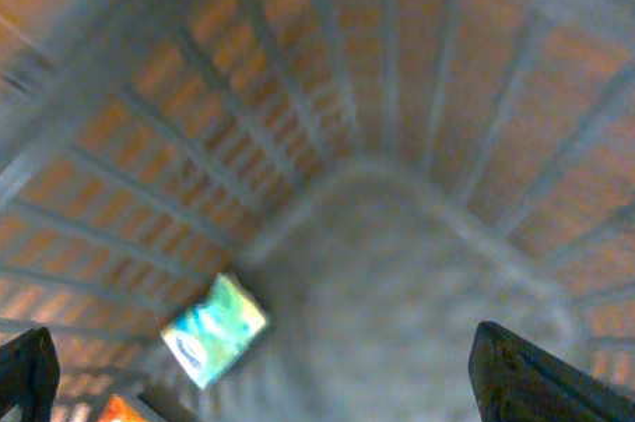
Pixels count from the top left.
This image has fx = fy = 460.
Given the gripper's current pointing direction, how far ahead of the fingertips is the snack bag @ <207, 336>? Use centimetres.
24.0 centimetres
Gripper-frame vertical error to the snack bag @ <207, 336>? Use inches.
down: 9.0 inches
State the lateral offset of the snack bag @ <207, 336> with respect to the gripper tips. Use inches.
left: 2.1 inches
